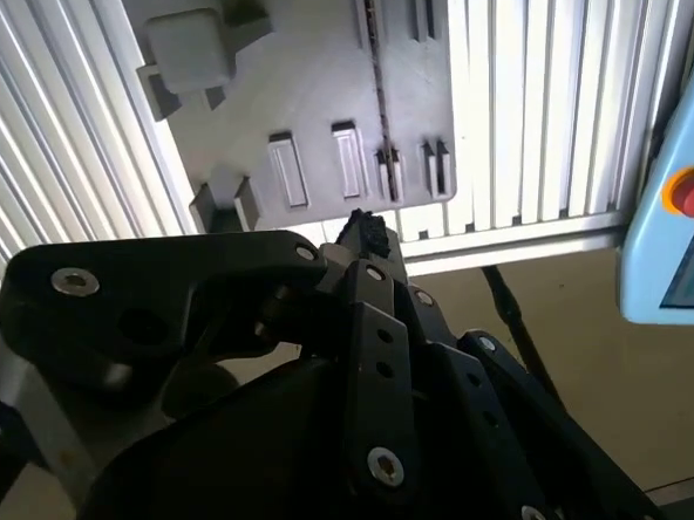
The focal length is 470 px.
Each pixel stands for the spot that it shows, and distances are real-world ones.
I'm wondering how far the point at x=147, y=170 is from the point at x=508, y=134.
11.1 in

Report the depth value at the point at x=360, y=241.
5.6 in

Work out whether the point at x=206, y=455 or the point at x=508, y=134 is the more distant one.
the point at x=508, y=134

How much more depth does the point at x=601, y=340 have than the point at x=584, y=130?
42.8 in

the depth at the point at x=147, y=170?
14.3 in

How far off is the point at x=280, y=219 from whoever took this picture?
14.9 in

